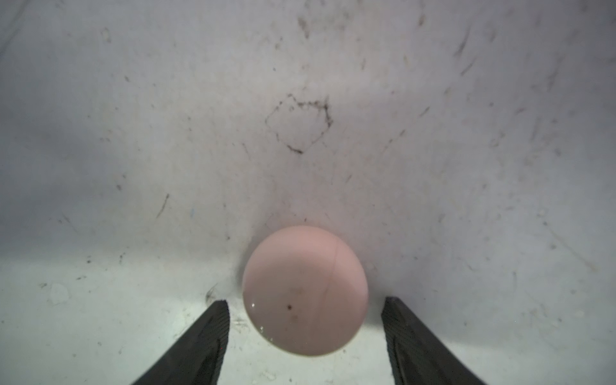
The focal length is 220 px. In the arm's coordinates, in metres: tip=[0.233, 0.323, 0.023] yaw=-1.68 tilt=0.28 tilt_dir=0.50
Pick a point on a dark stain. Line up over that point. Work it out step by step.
Dark stain: pixel (302, 23)
Going straight down, the gripper lands at: (305, 311)
Gap right in the image ≈ -0.002 m
Gap up in the image ≈ 0.106 m
Image right, in the arm's axes = (cos(yaw), sin(yaw)) = (cos(-1.68), sin(-1.68)) = (-0.109, -0.994)
Image up, in the arm's axes = (-sin(yaw), cos(yaw)) = (0.994, -0.109)
Move = gap right * image right + gap up * image up = -0.002 * (-0.109, -0.994) + 0.106 * (0.994, -0.109) = (0.106, -0.010) m
Target = tip + move = (0.233, 0.323) + (0.106, -0.010) = (0.339, 0.313) m
Distance to move = sqrt(0.106^2 + (-0.010)^2) = 0.106 m
Lined up to begin with (within 0.02 m)? 0.106 >= 0.02, so no
